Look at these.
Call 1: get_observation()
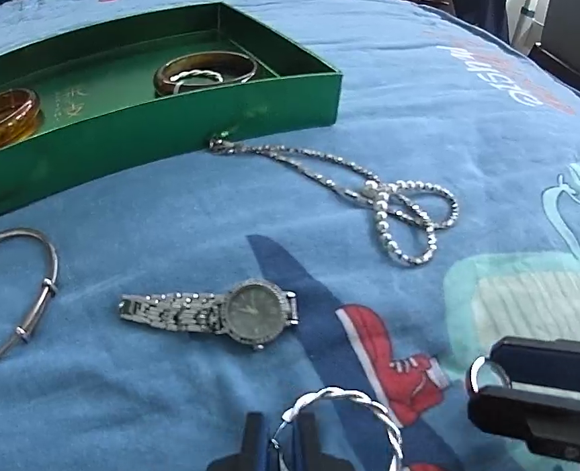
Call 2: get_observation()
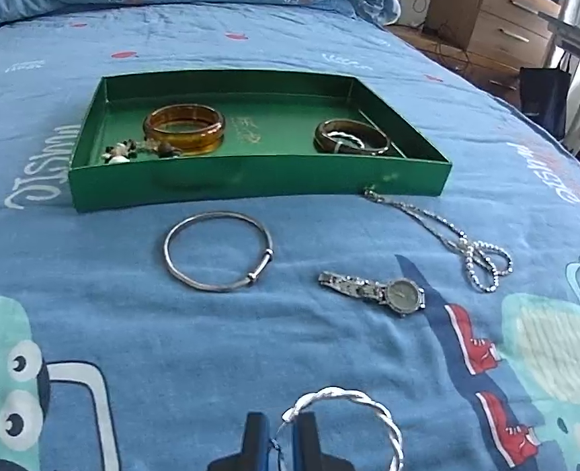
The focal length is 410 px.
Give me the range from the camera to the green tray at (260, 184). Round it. It's 30 centimetres away.
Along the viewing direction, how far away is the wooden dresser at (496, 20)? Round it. Estimated at 151 centimetres.
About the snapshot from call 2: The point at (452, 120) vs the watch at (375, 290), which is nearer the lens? The closer one is the watch at (375, 290).
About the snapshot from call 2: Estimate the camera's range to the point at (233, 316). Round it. That's 22 centimetres.
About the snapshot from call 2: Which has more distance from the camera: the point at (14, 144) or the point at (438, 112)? The point at (438, 112) is the farther one.
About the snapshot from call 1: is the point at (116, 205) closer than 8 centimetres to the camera No
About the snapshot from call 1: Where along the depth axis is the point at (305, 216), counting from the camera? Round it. I'd estimate 18 centimetres.
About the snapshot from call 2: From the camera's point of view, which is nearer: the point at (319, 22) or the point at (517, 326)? Should be the point at (517, 326).
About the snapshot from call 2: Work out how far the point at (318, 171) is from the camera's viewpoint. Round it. I'd say 30 centimetres.
